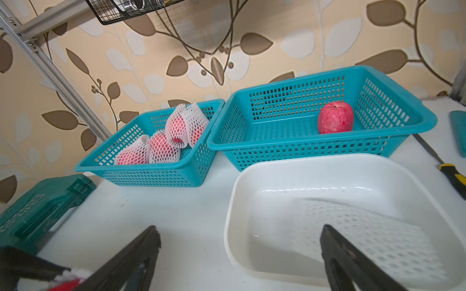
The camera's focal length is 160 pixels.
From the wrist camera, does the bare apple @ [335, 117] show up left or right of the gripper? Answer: right
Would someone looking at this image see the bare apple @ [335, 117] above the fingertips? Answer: yes
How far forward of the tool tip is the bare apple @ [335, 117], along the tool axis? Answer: about 259 mm
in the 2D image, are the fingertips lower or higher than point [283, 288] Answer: higher
